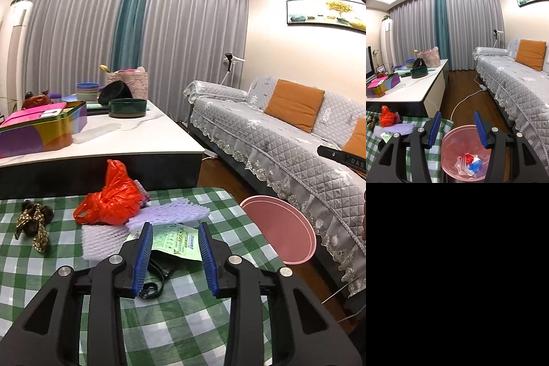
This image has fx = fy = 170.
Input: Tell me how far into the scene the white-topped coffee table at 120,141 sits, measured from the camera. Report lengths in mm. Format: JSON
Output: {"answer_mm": 359}
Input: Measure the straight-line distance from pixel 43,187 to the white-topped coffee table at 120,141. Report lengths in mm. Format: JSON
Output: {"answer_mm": 203}
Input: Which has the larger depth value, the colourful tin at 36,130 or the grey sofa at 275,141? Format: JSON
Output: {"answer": "grey sofa"}
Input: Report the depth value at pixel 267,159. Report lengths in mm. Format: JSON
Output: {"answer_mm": 816}
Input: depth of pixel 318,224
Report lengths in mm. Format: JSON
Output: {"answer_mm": 538}
